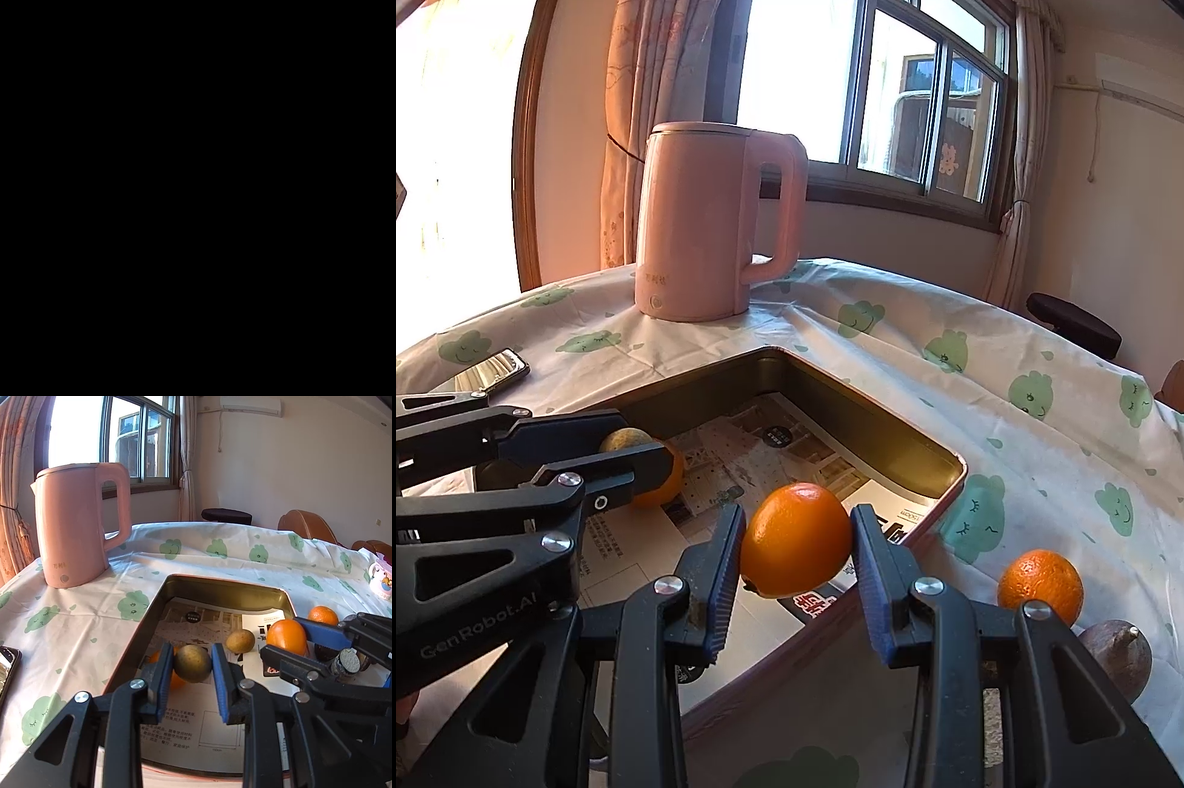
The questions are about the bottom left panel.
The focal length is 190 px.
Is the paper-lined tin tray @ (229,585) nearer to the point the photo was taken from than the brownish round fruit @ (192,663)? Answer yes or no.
no
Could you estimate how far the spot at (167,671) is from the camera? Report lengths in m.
0.090 m
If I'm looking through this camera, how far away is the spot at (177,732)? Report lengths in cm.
11.1 cm
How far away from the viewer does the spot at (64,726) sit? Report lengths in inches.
1.7 in
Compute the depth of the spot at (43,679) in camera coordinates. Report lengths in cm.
12.7 cm
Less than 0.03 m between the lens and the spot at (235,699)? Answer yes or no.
no
